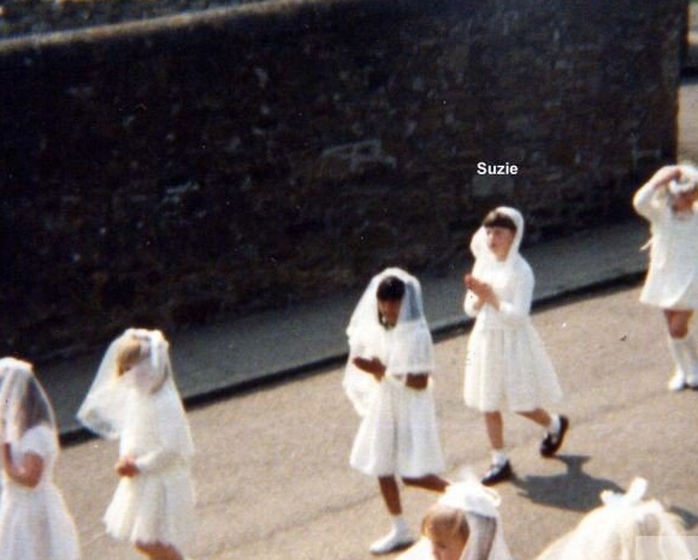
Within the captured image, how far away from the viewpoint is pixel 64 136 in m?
10.7

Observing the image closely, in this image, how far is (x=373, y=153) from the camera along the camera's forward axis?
12.0 metres

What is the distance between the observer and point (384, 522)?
759 centimetres

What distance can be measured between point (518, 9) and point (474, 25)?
0.47m

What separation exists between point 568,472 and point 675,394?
135 centimetres

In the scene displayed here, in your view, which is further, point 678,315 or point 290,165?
point 290,165

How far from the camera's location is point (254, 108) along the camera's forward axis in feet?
37.6

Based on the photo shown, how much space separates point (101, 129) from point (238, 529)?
4341 mm

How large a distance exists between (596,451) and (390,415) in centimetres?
169

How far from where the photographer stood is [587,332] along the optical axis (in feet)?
34.1

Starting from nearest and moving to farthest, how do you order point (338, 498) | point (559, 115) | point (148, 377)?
point (148, 377) < point (338, 498) < point (559, 115)

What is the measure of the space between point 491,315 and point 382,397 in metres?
1.11

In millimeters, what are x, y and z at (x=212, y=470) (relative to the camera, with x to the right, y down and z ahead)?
(-888, 1240, 8661)

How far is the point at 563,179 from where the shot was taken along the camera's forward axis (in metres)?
13.0

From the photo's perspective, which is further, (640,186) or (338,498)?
(640,186)

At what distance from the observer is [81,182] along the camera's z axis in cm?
1085

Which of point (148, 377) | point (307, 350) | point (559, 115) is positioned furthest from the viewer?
point (559, 115)

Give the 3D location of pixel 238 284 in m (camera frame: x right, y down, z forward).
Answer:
(-0.96, 0.04, 11.65)

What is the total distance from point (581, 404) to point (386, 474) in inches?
90.2

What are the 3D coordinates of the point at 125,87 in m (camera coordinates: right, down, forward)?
(-1.82, -1.58, 10.95)

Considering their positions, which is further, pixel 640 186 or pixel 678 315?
pixel 640 186

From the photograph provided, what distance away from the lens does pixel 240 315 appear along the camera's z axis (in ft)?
38.4

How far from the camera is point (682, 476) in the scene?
25.0 feet
